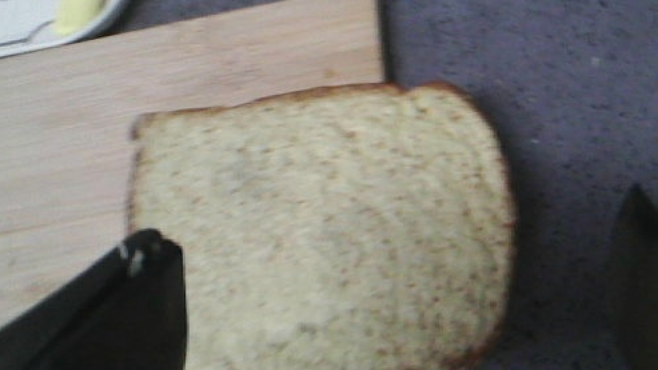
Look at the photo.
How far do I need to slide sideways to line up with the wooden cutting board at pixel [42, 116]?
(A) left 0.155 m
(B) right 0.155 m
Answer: A
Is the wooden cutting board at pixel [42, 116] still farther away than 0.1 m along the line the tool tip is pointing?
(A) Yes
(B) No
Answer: A
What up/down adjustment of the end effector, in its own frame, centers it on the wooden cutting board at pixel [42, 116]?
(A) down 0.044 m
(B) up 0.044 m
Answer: A
